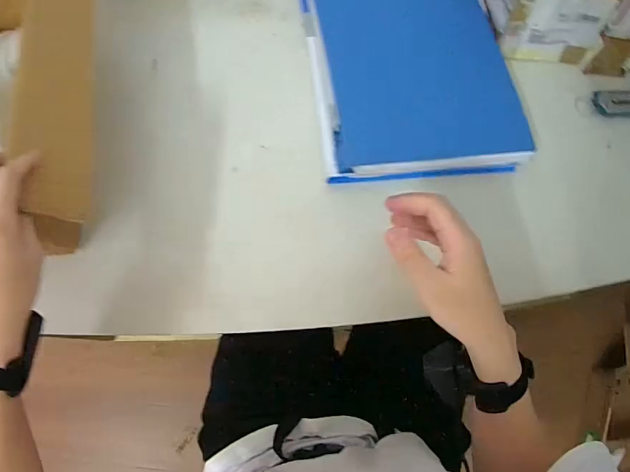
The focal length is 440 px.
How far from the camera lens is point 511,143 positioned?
464 mm

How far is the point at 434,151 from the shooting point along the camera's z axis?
462 millimetres

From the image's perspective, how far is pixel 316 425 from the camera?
0.53 m

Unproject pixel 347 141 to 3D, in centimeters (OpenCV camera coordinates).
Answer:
(3.6, -10.0, 46.0)

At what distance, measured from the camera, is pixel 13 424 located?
285 millimetres

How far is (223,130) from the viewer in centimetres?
50.2

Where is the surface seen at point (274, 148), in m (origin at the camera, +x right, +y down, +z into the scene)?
(-0.045, -0.099, 0.491)

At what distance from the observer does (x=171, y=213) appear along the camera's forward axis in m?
0.47

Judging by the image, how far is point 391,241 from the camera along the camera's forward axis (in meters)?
0.37

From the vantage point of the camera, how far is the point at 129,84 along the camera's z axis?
52.8 cm

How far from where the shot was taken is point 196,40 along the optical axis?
0.54 metres
